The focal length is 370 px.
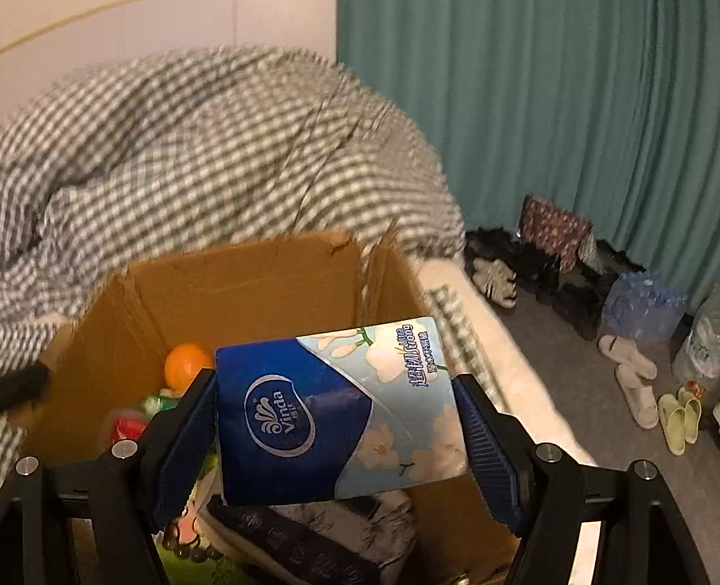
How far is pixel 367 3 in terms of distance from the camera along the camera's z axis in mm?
979

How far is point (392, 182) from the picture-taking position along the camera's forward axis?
0.46 meters

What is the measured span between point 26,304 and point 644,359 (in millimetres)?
1802

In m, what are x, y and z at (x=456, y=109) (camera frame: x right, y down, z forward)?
(0.390, -0.715, 1.295)

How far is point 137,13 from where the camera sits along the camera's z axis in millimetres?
782

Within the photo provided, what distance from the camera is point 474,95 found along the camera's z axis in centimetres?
127.4

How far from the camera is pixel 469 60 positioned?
1172 millimetres

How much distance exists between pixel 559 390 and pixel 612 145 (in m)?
1.30

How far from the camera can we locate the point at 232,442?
0.309ft

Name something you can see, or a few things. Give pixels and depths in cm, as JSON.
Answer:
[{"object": "tissue pack", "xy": [338, 410], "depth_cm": 9.9}]

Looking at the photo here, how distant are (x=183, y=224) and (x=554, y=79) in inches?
63.66

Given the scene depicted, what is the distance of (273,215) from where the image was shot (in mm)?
418

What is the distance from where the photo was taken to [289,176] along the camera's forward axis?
41.9 cm

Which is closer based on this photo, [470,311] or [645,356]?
[470,311]

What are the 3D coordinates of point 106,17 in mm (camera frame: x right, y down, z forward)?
(-835, -918, 752)

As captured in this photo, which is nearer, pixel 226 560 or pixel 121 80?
pixel 226 560

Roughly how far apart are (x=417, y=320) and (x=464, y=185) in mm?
1559

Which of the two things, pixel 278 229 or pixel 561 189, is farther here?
pixel 561 189
